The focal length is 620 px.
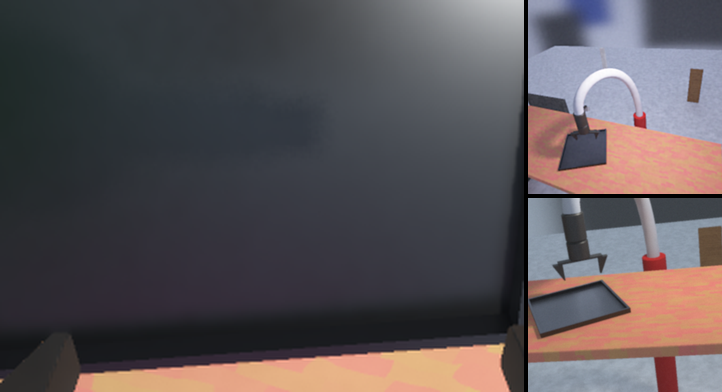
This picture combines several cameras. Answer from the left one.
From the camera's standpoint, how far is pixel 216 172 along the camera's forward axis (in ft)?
0.786

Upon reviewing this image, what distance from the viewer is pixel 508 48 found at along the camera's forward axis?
0.676ft

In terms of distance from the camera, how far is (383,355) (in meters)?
0.299

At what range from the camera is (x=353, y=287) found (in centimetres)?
27.1

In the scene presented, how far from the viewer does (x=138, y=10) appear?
8.05 inches
